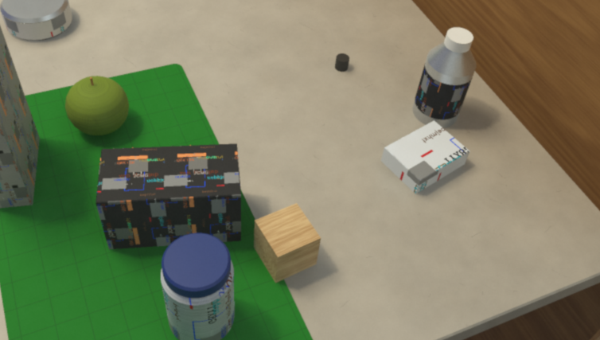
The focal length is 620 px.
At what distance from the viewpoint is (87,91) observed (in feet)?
2.225

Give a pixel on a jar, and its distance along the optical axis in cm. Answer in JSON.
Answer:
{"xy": [198, 288], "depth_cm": 48.8}

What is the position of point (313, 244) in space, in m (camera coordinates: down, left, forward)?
(0.071, -0.013, 0.594)

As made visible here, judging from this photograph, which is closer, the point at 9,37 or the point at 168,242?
the point at 168,242

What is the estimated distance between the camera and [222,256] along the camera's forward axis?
508 millimetres

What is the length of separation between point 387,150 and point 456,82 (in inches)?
4.47

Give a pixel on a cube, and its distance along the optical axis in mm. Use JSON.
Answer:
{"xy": [286, 242], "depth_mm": 587}

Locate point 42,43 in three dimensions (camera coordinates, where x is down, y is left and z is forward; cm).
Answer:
(-16.6, 33.8, 82.1)

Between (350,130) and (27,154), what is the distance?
363 millimetres

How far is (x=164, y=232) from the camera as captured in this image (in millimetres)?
611

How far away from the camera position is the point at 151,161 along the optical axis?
0.600 metres

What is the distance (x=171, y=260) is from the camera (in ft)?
1.647

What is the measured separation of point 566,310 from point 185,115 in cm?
58.0

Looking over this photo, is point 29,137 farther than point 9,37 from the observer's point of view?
No

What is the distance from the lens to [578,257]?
0.661m

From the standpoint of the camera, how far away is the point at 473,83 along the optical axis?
834 mm

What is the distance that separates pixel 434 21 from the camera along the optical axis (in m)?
0.970

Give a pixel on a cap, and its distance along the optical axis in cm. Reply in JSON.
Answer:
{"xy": [341, 62], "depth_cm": 81.7}

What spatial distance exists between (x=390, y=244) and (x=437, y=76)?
20.8 centimetres

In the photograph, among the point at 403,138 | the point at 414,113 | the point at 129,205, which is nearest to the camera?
the point at 129,205
